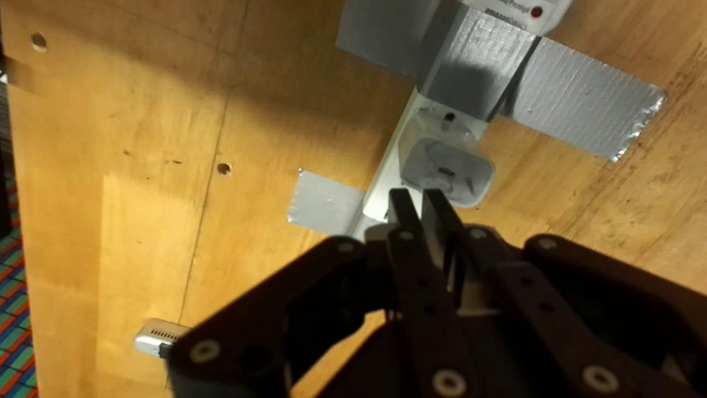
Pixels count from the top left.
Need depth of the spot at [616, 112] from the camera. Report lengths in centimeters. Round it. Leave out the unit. 24
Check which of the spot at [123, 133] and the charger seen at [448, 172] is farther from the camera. spot at [123, 133]
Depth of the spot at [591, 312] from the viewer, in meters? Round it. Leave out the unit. 0.11
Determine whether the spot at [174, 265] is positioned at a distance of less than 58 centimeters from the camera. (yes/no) yes
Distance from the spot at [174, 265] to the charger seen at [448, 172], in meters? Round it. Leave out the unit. 0.26
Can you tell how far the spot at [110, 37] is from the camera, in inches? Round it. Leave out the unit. 10
